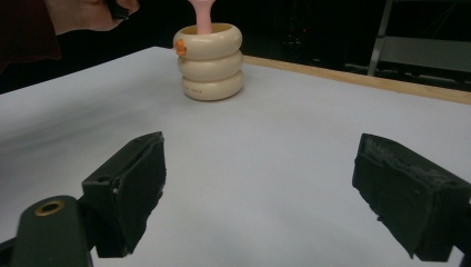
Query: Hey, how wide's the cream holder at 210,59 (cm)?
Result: 10 cm
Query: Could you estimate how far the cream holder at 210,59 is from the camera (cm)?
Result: 34 cm
